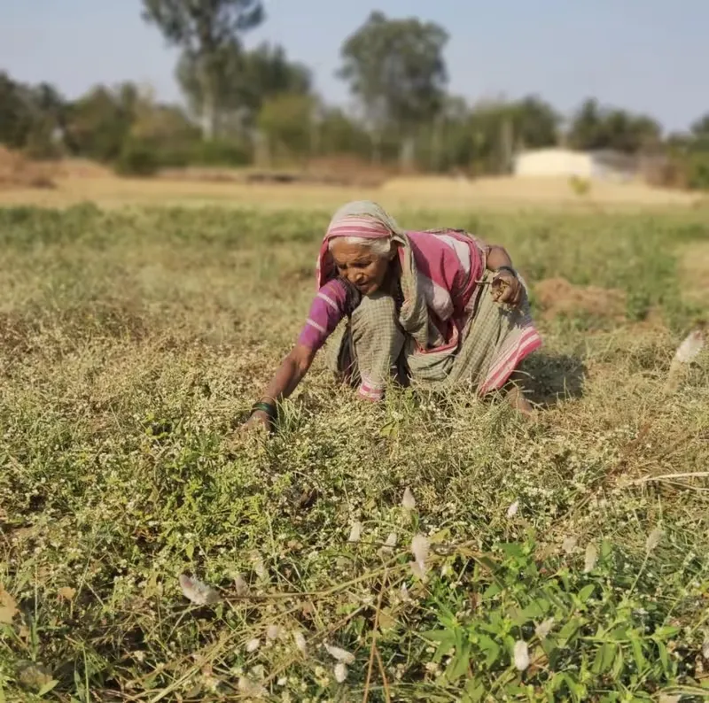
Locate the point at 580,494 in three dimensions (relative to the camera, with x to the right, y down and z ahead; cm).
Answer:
(70, 44, 263)

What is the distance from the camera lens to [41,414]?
2918mm

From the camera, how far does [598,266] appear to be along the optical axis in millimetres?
7117

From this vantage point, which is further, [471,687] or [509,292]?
[509,292]

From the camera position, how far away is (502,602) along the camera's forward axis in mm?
2014

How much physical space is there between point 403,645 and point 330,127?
4825 cm

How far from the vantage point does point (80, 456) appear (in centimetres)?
262

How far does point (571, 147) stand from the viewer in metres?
55.6

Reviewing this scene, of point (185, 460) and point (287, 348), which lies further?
point (287, 348)

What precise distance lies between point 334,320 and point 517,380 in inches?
32.2

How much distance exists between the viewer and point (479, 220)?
11.9 metres

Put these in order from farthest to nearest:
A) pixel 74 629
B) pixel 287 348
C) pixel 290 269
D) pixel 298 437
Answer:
pixel 290 269 > pixel 287 348 > pixel 298 437 > pixel 74 629

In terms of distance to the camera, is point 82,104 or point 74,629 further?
point 82,104

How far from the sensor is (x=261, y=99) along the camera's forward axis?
185 ft

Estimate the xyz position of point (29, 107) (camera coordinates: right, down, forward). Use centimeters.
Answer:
(-1504, -1130, 3928)

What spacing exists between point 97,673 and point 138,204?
12080mm

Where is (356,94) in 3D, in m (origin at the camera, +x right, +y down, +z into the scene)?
(0.15, -17.85, 58.81)

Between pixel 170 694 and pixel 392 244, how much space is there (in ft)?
5.47

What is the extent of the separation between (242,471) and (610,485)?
116cm

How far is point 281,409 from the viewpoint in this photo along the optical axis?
2930mm

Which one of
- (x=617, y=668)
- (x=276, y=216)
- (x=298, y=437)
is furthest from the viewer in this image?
(x=276, y=216)

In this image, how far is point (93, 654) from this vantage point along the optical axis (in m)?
2.07

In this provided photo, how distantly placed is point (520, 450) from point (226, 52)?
5308cm
